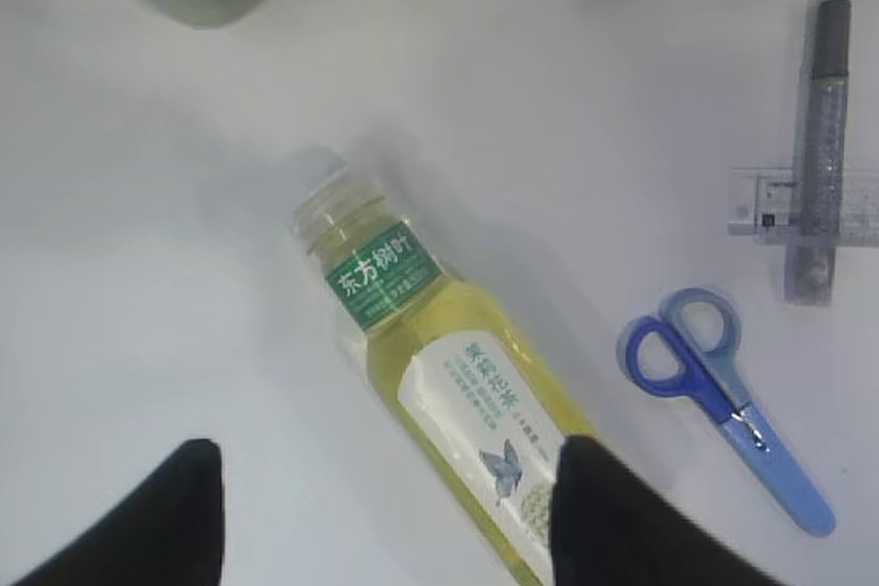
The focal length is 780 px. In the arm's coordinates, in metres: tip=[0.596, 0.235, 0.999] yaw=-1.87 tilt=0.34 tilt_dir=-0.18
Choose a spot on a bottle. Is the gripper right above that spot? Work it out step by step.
Bottle: at (444, 382)
Spot straight below the gripper: (401, 358)
Error right in the image: about 0.016 m
Error up in the image: about -0.009 m
Image right, in the arm's axes = (cos(yaw), sin(yaw)) = (cos(-1.87), sin(-1.87)) = (-0.295, -0.956)
Image up, in the arm's axes = (-sin(yaw), cos(yaw)) = (0.956, -0.295)
Move = error right * image right + error up * image up = 0.016 * (-0.295, -0.956) + (-0.009) * (0.956, -0.295) = (-0.013, -0.013) m
Goal = tip + move = (0.596, 0.235) + (-0.013, -0.013) = (0.583, 0.222) m
Distance to move = sqrt((-0.013)^2 + (-0.013)^2) = 0.018 m
Lined up (within 0.02 m)? 0.018 < 0.02, so yes
